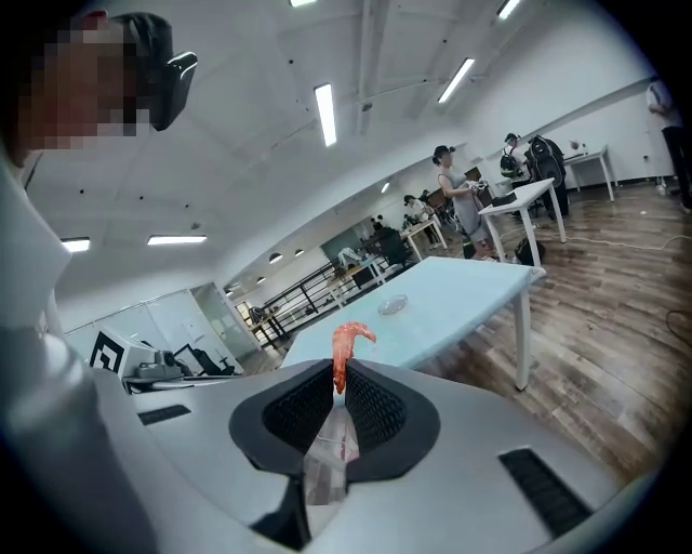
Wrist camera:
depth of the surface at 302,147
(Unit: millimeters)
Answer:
The depth is 2859 millimeters.
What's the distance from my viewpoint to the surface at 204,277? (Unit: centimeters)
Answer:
About 311.7 centimeters from the camera.
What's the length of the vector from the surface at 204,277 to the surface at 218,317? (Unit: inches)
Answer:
Roughly 39.2 inches.
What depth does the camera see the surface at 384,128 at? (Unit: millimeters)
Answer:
Maybe 3089 millimeters.
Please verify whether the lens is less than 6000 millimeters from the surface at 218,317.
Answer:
yes
